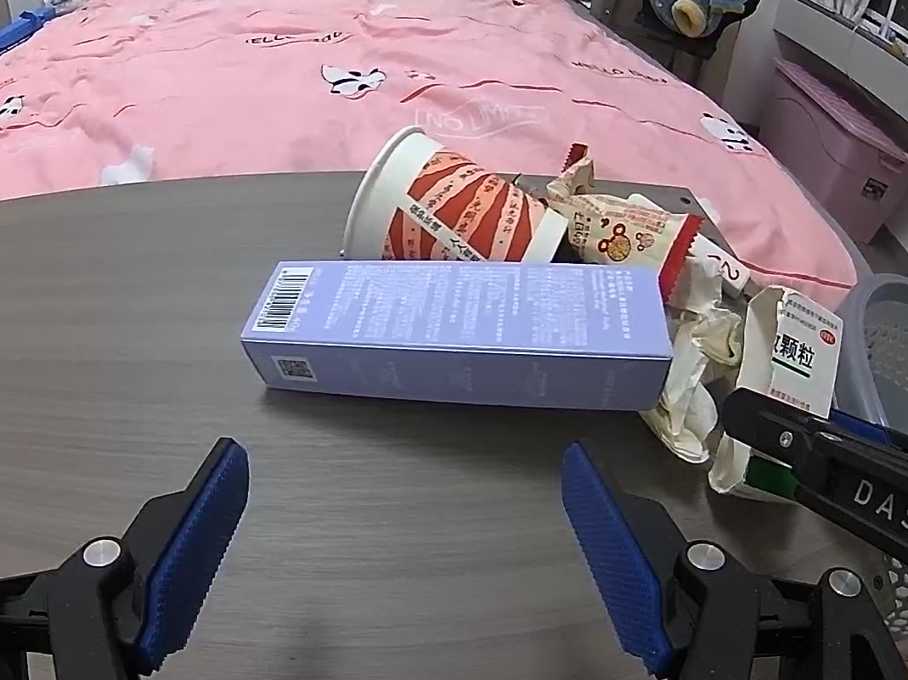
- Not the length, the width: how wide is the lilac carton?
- Approximately 5.1 centimetres
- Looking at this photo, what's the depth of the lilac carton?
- Approximately 16.9 centimetres
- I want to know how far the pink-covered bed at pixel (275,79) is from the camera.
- Approximately 58.0 centimetres
